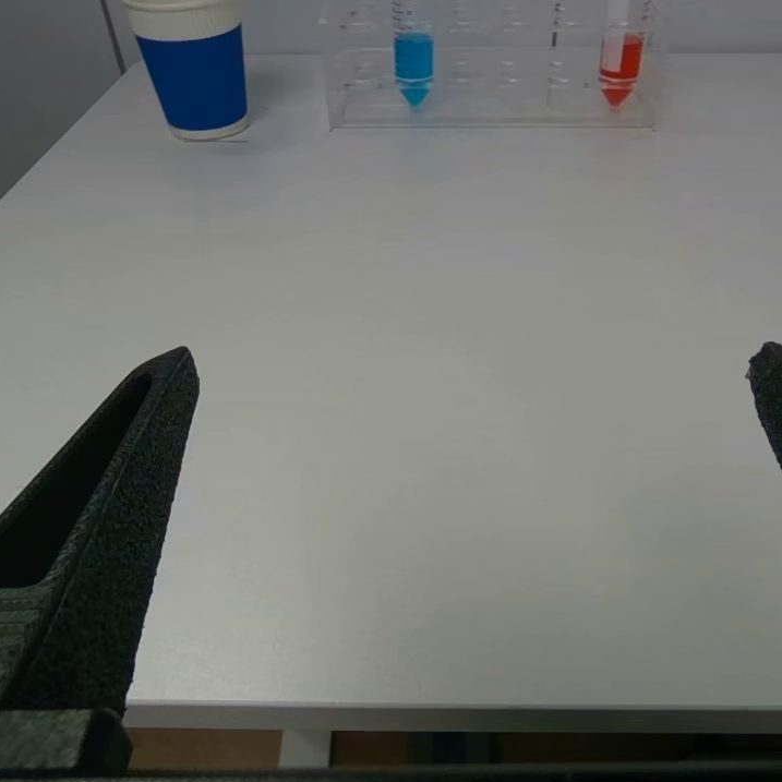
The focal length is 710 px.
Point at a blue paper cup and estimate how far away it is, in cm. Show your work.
Location: (189, 80)
Edges: (149, 71), (243, 64)
Size in pixels = sqrt((243 - 149)^2 + (71 - 64)^2) = 94 px
Actual size: about 6.4 cm
Depth = focal length * actual size / size in pixels = 710 * 6.4 / 94 = 48.3 cm
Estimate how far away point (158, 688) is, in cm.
21.5
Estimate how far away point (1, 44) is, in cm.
68.4
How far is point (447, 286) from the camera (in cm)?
37.1
